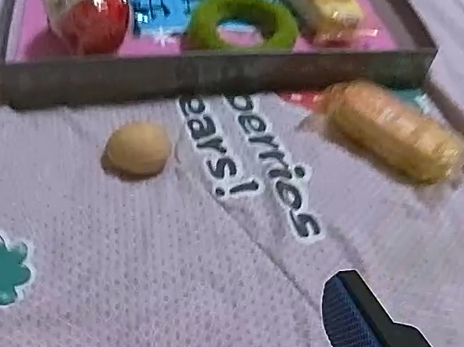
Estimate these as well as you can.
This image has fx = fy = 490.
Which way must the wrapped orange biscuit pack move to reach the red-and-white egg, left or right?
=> left
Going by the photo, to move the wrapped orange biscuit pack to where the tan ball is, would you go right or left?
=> left
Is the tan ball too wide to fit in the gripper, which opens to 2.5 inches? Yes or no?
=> no
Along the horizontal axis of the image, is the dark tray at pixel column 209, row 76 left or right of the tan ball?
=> right
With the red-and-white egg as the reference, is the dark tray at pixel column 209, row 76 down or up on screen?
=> down
